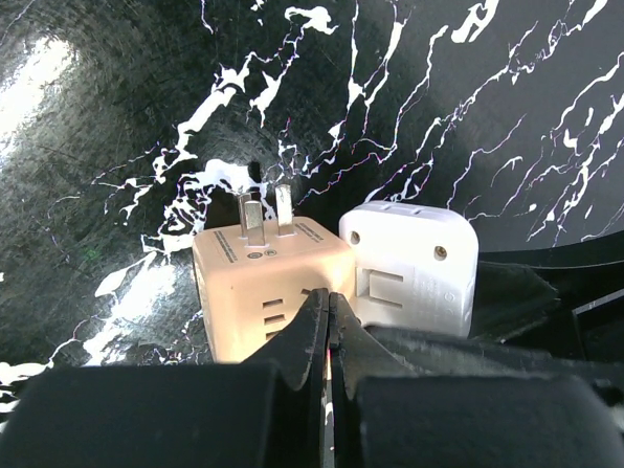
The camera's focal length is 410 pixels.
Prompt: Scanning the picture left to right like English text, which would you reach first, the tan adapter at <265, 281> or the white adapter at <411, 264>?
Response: the tan adapter

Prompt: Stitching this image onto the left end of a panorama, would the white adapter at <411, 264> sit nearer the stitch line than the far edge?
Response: yes

